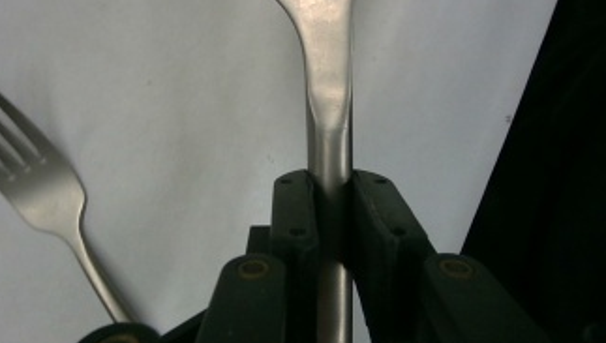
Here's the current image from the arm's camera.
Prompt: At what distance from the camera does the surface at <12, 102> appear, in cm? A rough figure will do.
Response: 14 cm.

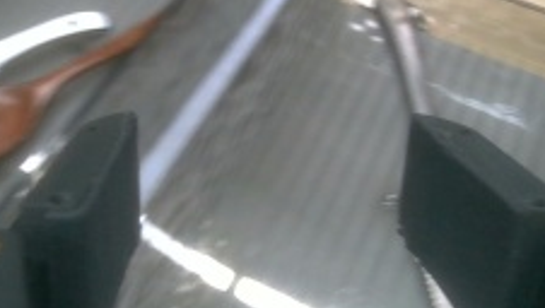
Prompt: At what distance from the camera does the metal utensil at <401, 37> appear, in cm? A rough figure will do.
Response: 30 cm.

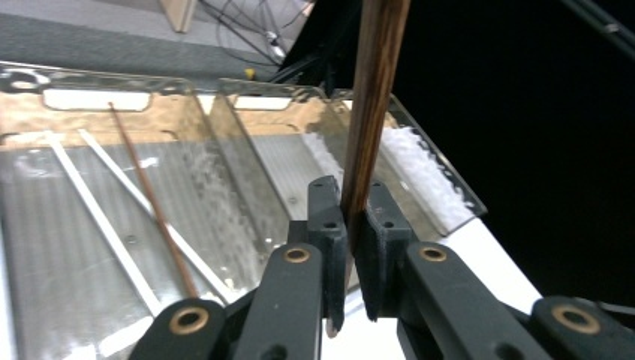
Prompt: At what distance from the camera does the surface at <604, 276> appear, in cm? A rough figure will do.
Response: 98 cm.

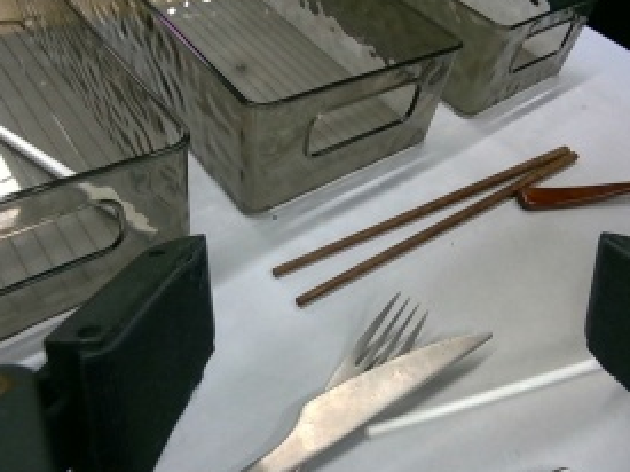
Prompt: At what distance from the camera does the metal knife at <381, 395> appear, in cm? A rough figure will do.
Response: 21 cm.

